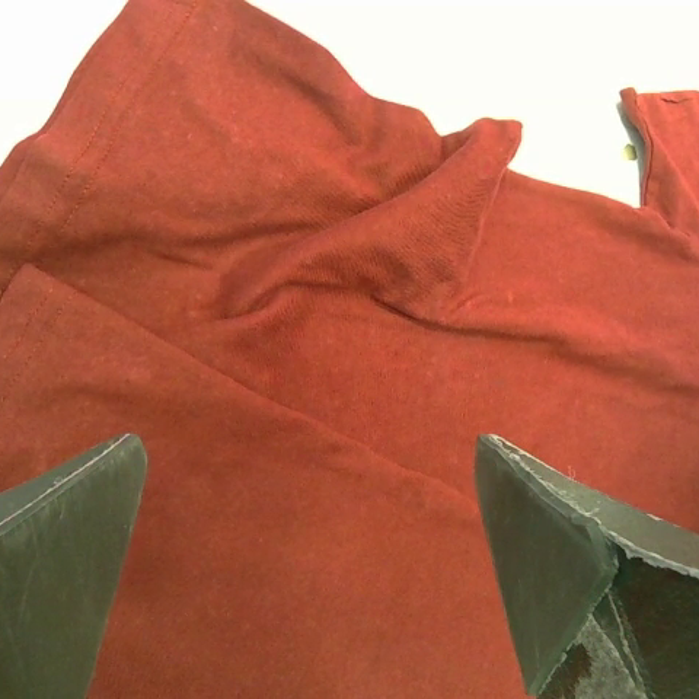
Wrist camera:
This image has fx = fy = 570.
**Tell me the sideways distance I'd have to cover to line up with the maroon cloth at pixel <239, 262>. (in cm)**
3.4 centimeters left.

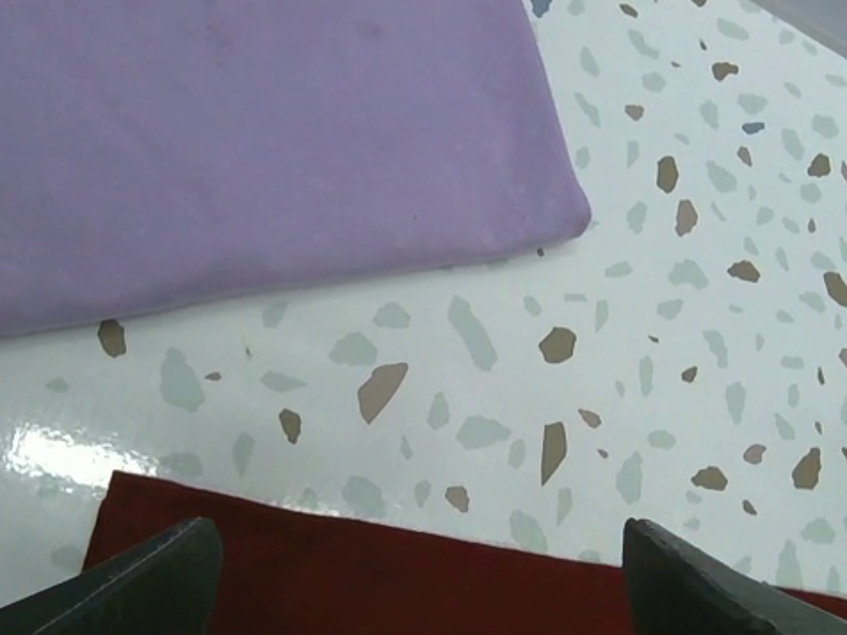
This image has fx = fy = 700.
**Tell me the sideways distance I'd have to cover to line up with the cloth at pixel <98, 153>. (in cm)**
10.5 centimeters left.

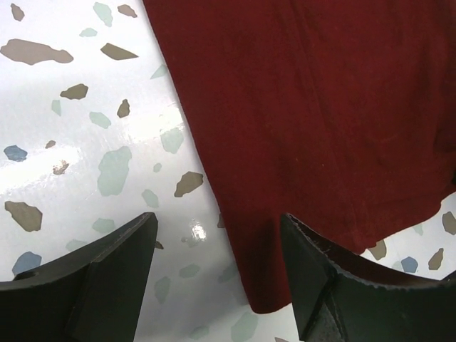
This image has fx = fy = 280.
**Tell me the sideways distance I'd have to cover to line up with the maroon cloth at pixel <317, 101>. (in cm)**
6.3 centimeters right.

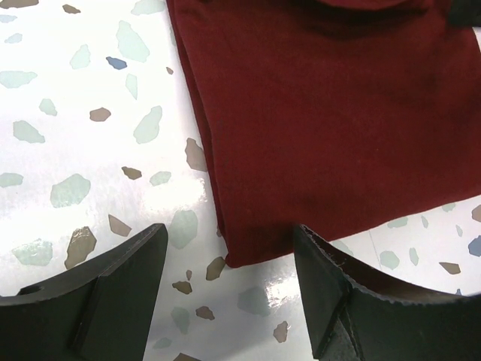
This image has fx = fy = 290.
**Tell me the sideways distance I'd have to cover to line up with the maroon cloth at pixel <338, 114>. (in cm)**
6.6 centimeters right.

